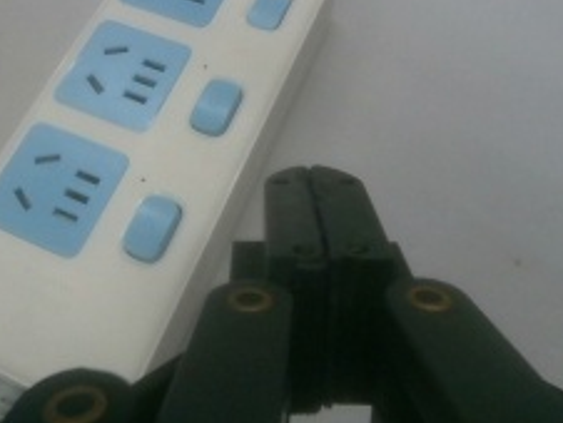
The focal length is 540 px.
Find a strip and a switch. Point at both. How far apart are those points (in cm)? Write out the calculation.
Strip: at (133, 125), depth ≈ 16.5 cm
Switch: at (153, 230), depth ≈ 14.9 cm
Offset in the image plane ≈ 3.2 cm
Depth offset = 16.5 - 14.9 = 1.6 cm
Straight-line distance = √(offset in the image plane² + depth offset²) = √(3.2² + 1.6²) = 3.6 cm
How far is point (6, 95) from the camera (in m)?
0.205
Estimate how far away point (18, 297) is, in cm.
14.5
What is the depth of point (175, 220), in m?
0.151
